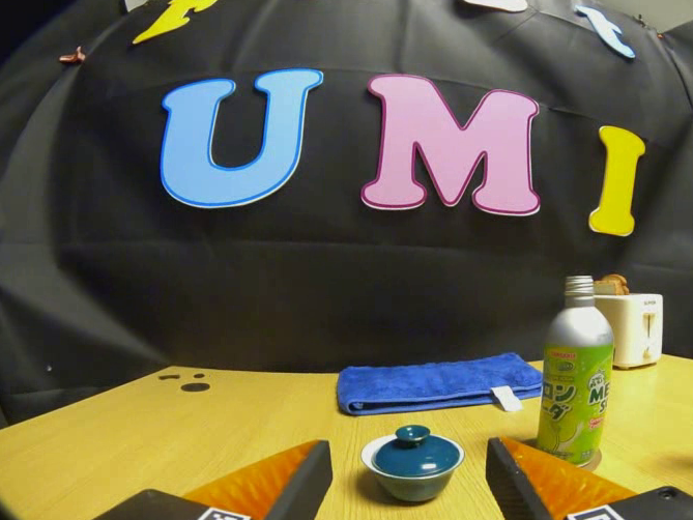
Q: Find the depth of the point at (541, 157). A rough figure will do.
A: About 25 inches.
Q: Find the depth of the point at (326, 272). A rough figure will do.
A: About 25 inches.
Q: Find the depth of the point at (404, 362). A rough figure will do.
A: About 25 inches.
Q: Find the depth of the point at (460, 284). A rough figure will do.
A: About 25 inches.
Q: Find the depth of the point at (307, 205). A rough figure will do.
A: About 24 inches.
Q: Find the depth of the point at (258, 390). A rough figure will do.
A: About 20 inches.
